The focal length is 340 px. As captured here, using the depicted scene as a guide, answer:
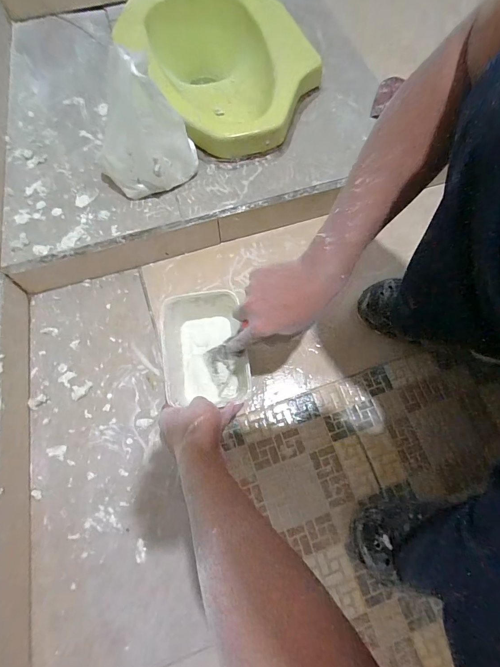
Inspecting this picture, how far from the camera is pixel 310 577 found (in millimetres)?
224

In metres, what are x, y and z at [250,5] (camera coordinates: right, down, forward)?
(0.002, -0.727, 0.762)

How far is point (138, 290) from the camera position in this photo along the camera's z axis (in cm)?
60.1

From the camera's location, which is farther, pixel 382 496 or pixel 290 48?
pixel 290 48

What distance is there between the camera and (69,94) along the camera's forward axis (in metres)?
0.66

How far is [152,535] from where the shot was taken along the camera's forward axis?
48.0 cm

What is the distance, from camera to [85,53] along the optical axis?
70.4 centimetres

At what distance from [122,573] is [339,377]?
41.5cm

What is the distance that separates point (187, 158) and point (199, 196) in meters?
0.06

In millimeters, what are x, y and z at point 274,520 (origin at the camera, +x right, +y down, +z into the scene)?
(34, 264, 487)

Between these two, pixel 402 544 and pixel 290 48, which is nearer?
pixel 402 544

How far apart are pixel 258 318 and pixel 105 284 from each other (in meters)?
0.34

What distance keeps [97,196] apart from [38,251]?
13.3 centimetres

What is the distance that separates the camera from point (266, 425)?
0.53 m

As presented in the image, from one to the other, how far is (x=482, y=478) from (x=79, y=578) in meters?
0.57

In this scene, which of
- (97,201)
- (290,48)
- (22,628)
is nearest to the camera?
(22,628)

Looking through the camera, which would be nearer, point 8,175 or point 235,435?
point 235,435

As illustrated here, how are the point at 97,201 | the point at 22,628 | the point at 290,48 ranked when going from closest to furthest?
the point at 22,628 → the point at 97,201 → the point at 290,48

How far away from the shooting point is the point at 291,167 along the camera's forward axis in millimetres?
604

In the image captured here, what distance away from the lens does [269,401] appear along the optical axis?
54.6cm

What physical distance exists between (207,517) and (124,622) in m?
0.33

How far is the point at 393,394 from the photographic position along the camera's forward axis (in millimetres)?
553

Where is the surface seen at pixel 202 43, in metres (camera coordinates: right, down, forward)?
(-0.110, -0.669, 0.794)
